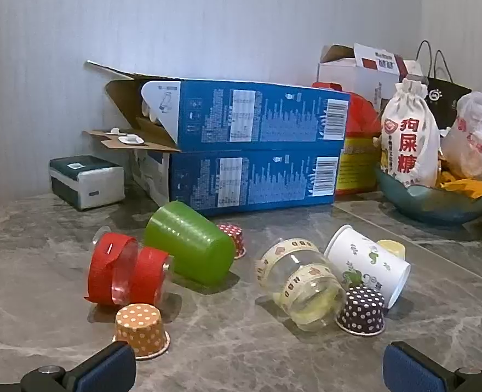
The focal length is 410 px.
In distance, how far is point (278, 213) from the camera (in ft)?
2.111

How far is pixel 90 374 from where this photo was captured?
101 millimetres

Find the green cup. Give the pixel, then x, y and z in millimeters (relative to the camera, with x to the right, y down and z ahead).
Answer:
(188, 242), at (-52, 46, 402)

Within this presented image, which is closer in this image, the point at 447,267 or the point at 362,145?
the point at 447,267

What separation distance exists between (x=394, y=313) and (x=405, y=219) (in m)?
0.322

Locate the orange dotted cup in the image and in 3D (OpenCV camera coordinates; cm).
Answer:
[142,331], at (-7.6, 10.1, 29.3)

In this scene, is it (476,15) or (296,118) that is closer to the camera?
(296,118)

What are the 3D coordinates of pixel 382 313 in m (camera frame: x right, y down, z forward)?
(0.129, 0.104, 0.346)

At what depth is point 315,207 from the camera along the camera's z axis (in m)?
0.689

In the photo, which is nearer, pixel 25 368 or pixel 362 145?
pixel 25 368

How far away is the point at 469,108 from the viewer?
60.2 cm

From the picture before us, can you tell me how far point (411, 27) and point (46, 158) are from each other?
1.016m

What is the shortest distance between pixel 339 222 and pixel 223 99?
258 millimetres

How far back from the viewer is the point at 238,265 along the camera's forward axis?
1.514ft

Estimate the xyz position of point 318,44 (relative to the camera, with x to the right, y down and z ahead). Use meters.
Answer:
(0.179, -0.368, 0.924)

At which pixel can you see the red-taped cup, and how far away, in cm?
(126, 270), 34.0 cm

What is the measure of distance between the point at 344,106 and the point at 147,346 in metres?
0.523

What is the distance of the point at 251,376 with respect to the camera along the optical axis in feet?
0.937

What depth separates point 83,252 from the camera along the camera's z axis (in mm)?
472

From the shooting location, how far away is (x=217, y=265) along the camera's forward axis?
404 millimetres
